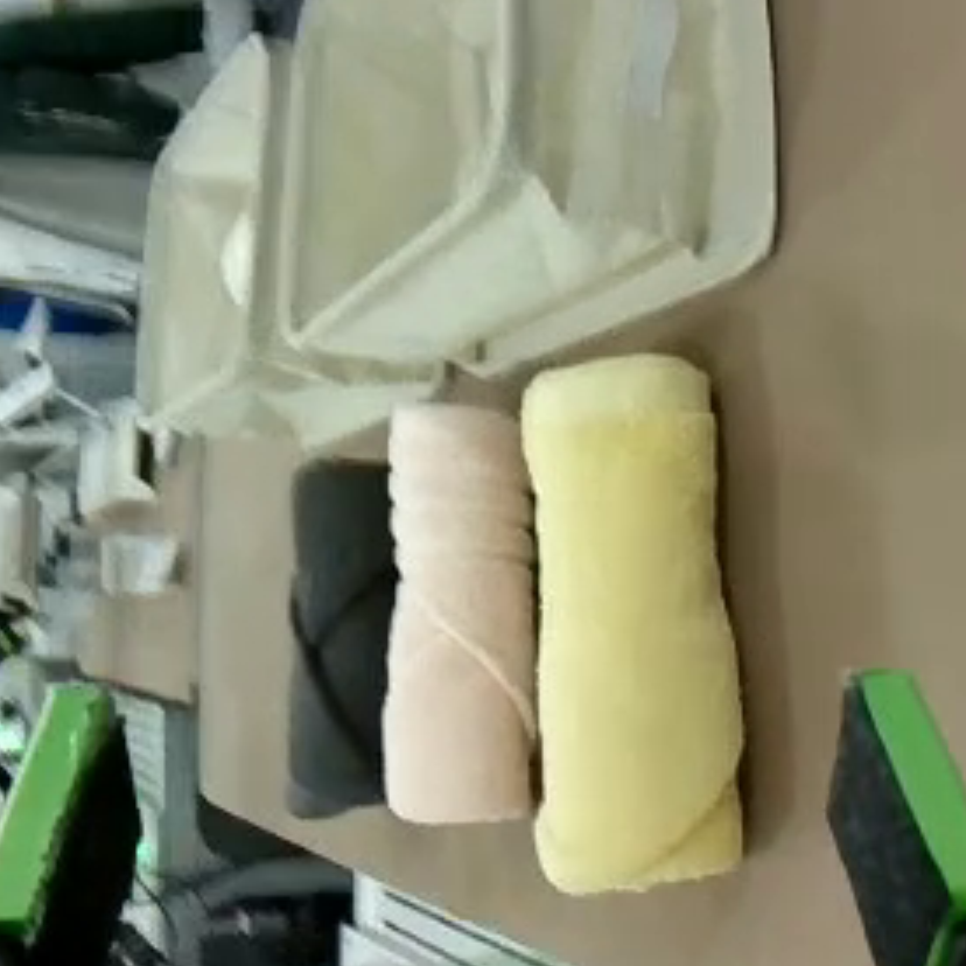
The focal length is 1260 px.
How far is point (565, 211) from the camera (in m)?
0.47
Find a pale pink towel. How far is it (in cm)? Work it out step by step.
Pixel: (467, 621)
Edges: (458, 407), (458, 820)
Size in the image = 820 - 407 = 413 px
True size ≈ 20.7 cm
Distance = focal length · true size / size in the image = 1260 · 20.7 / 413 = 63.2 cm
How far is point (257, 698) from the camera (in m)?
1.04
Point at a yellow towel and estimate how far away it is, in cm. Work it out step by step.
Pixel: (621, 432)
Edges: (625, 358), (643, 886)
Size in the image = √((643 - 625)² + (886 - 358)²) = 528 px
True size ≈ 20.9 cm
Distance = focal length · true size / size in the image = 1260 · 20.9 / 528 = 49.9 cm
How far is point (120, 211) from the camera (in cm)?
212.5
